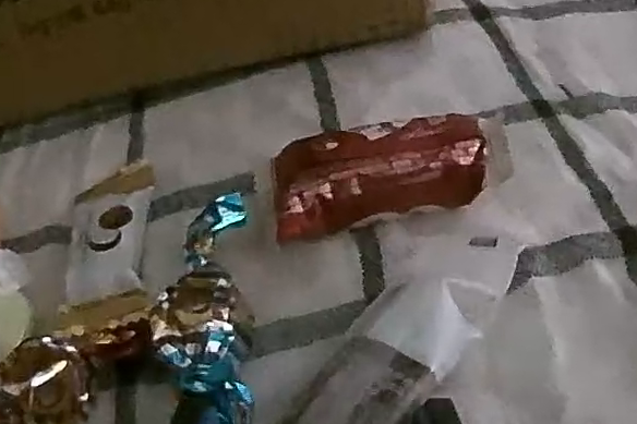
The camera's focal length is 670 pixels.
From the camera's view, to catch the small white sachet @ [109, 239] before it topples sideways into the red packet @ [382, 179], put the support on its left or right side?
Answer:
right
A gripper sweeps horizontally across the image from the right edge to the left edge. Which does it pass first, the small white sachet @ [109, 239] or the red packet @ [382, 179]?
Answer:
the red packet
